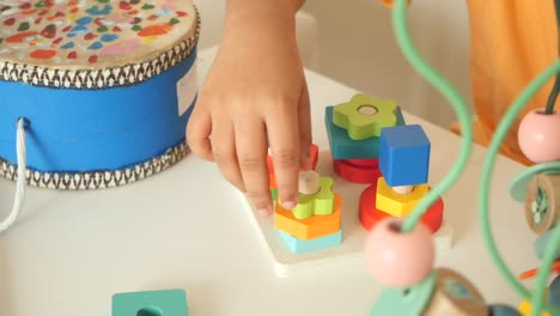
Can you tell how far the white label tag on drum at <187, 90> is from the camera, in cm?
66.3 cm
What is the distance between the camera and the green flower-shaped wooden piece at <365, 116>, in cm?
63.2 cm
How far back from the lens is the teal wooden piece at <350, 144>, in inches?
24.7 in
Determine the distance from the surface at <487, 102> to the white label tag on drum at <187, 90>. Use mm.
225 mm
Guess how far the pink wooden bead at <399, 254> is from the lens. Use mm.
419 mm
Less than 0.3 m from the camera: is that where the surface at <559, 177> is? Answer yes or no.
no
